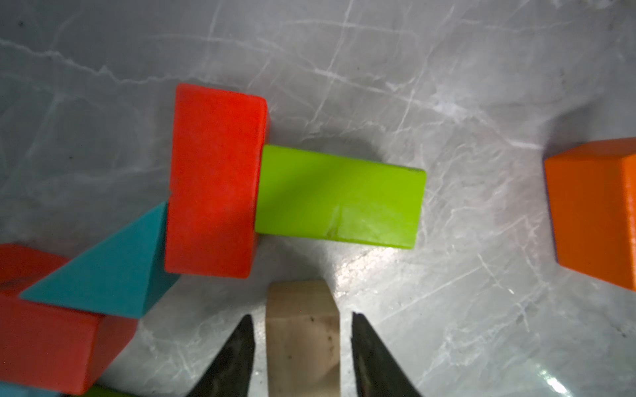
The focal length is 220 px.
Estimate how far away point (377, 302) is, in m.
0.119
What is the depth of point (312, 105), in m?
0.103
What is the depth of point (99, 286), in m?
0.076
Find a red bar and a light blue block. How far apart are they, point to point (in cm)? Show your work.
Red bar: pixel (222, 126), depth ≈ 7.3 cm
Light blue block: pixel (116, 280), depth ≈ 7.6 cm
Gap in the image plane ≈ 6.1 cm
Depth gap = 7.6 − 7.3 = 0.3 cm
Total distance = √(gap in the image plane² + depth gap²) = √(6.1² + 0.3²) = 6.1 cm
